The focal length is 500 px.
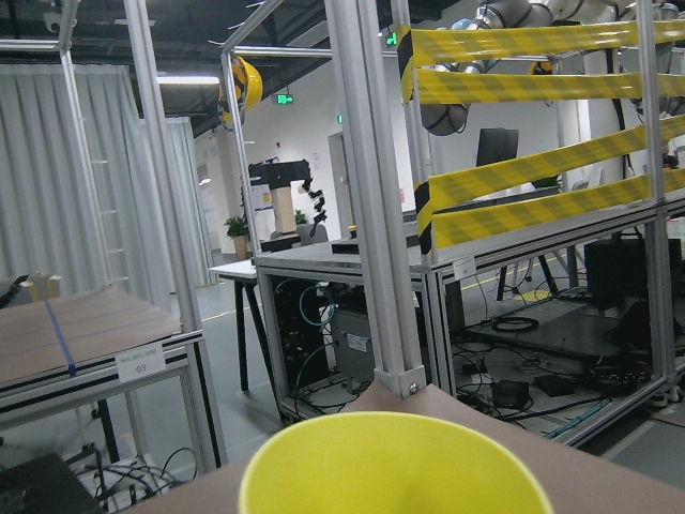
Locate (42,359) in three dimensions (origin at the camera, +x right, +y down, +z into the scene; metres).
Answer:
(-0.552, 0.184, 0.911)

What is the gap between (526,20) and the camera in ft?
5.55

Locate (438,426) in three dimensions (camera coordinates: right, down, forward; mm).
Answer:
(30, 52, 154)

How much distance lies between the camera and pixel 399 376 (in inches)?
16.93

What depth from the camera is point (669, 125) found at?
199.8cm

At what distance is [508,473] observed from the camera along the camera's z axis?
130 mm

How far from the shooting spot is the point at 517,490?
125 millimetres

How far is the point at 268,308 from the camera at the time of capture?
2.29 m

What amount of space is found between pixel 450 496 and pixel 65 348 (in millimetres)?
1004

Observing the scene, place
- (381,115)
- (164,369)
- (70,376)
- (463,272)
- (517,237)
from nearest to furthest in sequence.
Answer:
(381,115), (70,376), (164,369), (463,272), (517,237)

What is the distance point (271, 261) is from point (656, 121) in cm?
160.2

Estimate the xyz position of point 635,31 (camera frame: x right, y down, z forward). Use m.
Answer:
(1.086, -0.845, 1.834)

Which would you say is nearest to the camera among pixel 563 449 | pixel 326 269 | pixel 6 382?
pixel 563 449

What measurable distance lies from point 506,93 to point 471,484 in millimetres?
1516

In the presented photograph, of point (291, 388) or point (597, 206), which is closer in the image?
point (597, 206)

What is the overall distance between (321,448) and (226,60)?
227.4 centimetres

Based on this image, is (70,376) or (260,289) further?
(260,289)

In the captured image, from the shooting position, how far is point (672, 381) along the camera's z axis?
201.5 cm

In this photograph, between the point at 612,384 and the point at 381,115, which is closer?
the point at 381,115

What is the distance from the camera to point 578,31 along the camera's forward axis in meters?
1.65

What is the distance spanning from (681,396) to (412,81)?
177.8cm

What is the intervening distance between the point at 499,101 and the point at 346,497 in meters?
1.49

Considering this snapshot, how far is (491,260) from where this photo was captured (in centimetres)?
140.8
